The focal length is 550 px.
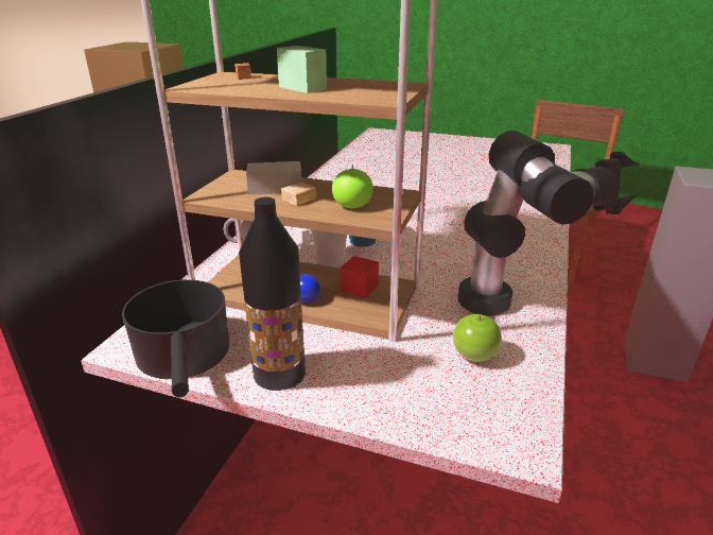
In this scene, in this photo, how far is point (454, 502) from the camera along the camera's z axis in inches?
67.97

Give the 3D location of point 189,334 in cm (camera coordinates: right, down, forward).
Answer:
(-26.8, 10.8, 87.2)

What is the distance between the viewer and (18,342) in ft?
3.243

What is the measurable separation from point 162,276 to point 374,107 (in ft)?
2.614

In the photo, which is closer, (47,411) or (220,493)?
(47,411)

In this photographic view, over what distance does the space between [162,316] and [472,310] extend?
0.592 metres

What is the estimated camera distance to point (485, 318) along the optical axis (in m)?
0.930

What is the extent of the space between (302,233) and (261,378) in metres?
0.528

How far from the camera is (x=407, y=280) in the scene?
1.154 m

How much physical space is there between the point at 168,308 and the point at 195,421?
73.4 cm

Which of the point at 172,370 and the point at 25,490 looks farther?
the point at 25,490

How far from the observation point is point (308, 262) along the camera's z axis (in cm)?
126.0

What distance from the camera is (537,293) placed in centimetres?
114.5

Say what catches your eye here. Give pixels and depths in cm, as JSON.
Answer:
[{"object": "block", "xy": [301, 68], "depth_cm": 87.9}, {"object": "cube", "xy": [359, 276], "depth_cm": 107.4}, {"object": "ball", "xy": [309, 288], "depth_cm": 104.4}]

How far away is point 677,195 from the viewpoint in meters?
1.958

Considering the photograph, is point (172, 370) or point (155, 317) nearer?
point (172, 370)

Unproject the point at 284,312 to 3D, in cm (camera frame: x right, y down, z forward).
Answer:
(-10.7, 6.7, 81.6)

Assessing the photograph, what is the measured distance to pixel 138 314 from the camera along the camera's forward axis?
967mm
